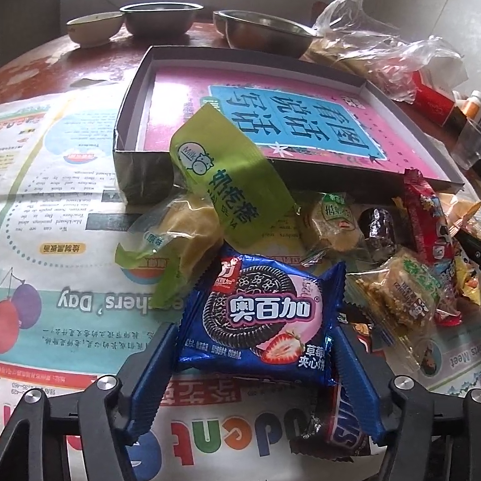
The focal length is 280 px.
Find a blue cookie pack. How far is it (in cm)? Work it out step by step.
Location: (258, 317)
Edge pixels: (185, 305), (332, 323)
Size in the image = sqrt((332 - 185)^2 + (323 - 305)^2) = 148 px
True size: about 6.2 cm
Distance from the camera = focal length * true size / size in the image = 280 * 6.2 / 148 = 11.7 cm
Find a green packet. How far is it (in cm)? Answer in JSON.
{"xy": [220, 164], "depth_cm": 13.3}
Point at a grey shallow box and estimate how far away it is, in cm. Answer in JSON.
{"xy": [146, 176], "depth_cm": 13.8}
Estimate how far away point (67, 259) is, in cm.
12.6
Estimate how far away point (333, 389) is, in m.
0.109
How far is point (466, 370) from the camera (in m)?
0.147
